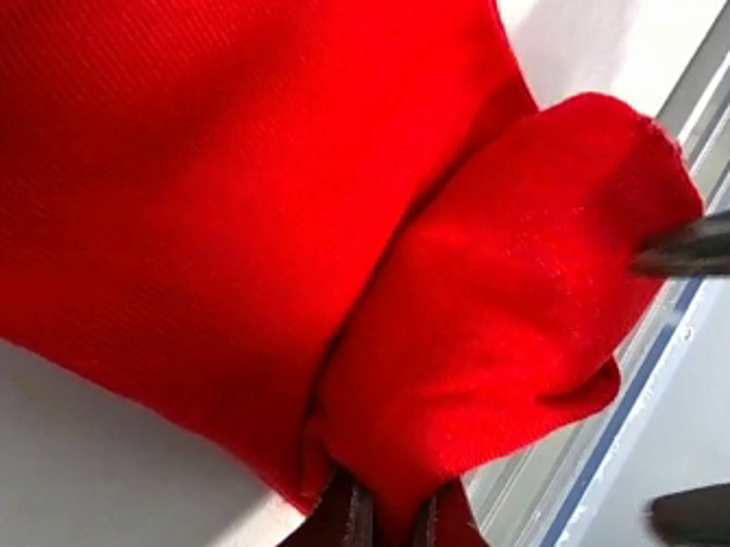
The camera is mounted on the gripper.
deeper object, the red sock at pixel (x=140, y=131) vs the spot at (x=670, y=450): The spot at (x=670, y=450).
depth reading for the spot at (x=201, y=164): 4.1 inches.
camera range to the spot at (x=134, y=399): 4.3 inches.
measured depth of the spot at (x=314, y=171): 4.7 inches.
the spot at (x=428, y=144) z-depth: 5.3 inches.
